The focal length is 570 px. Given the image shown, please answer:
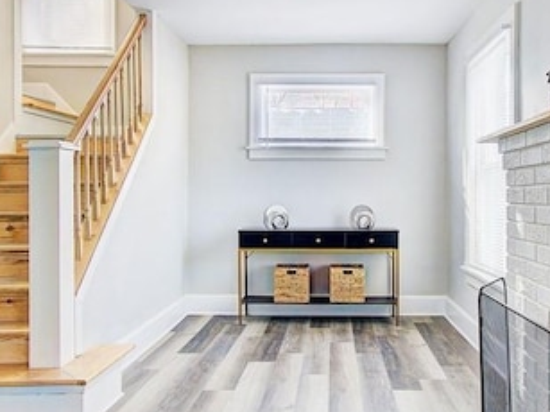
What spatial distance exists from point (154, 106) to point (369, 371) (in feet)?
8.16

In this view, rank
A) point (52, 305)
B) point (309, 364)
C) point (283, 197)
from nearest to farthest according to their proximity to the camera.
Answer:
point (52, 305) → point (309, 364) → point (283, 197)

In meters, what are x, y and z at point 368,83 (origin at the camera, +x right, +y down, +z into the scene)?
(0.87, -1.14, 5.21)

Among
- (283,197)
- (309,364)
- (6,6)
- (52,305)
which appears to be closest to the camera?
(52,305)

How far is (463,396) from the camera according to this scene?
3.06 meters

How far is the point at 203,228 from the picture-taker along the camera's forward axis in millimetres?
5423

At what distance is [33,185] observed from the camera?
114 inches

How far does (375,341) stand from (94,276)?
83.7 inches

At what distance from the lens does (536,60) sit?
2858 mm

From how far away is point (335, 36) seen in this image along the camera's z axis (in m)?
4.95

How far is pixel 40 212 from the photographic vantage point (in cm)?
290

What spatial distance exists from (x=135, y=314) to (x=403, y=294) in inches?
97.0

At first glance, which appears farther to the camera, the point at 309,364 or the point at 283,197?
the point at 283,197

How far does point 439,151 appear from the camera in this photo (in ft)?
17.1

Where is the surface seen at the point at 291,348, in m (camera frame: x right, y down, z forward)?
(0.13, 1.02, 4.16)

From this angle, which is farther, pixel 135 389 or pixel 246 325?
pixel 246 325

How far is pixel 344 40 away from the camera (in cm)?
506

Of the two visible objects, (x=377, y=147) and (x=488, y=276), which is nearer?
(x=488, y=276)

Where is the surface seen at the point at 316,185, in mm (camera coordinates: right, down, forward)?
(395, -199, 5310)

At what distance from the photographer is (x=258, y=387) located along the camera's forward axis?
10.9ft

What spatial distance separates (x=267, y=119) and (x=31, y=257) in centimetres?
286

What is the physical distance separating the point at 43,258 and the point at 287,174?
278 centimetres

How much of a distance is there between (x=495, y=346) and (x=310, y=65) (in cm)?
387
